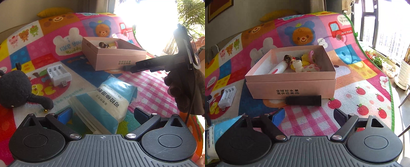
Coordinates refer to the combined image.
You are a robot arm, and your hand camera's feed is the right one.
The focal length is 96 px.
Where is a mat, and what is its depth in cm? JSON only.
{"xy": [352, 92], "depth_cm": 22.3}
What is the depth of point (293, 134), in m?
0.148
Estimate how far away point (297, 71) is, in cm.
27.4
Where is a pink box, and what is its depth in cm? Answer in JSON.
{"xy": [293, 88], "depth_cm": 19.1}
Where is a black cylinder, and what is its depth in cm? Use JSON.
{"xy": [303, 100], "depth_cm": 19.3}
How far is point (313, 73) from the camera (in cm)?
17.3
